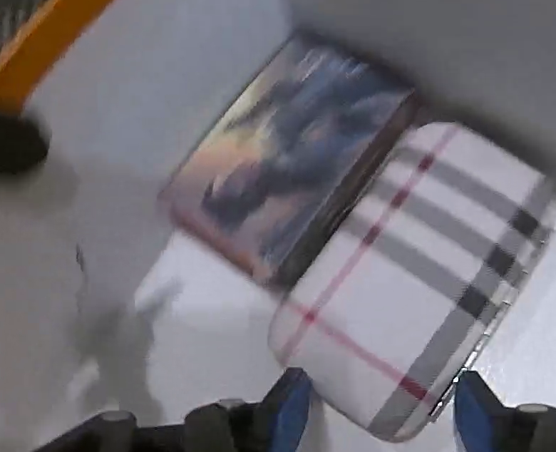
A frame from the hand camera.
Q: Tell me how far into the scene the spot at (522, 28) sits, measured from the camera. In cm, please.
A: I'd estimate 11.6 cm.
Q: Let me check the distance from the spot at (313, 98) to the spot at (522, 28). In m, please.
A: Roughly 0.075 m.
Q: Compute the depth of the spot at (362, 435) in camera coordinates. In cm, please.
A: About 15.7 cm.
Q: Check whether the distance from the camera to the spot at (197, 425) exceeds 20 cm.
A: no
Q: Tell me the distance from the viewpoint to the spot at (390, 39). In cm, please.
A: The camera is 15.6 cm from the spot at (390, 39).
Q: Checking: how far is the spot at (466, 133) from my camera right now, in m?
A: Roughly 0.161 m from the viewpoint.
